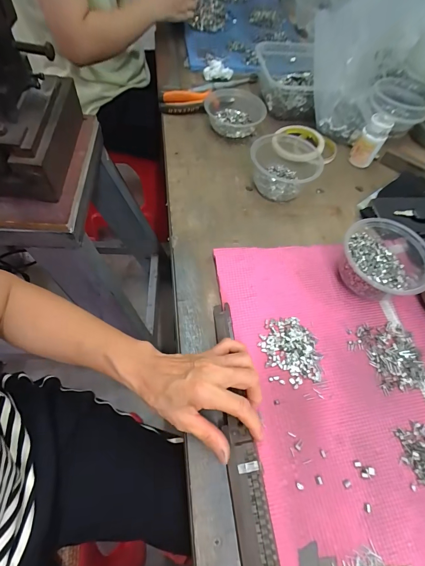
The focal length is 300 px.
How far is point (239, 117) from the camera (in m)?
0.557
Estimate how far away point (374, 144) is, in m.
0.522
